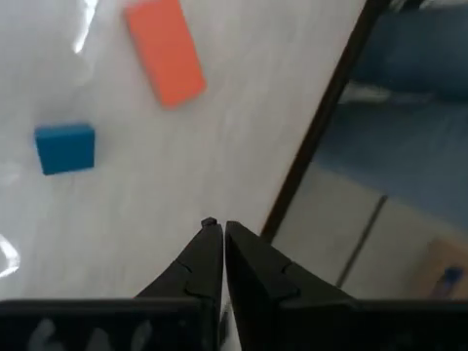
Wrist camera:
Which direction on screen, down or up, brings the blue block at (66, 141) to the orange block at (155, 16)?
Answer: up
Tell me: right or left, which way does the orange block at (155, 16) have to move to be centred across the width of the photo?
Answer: right
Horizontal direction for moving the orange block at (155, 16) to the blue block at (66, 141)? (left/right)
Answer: left
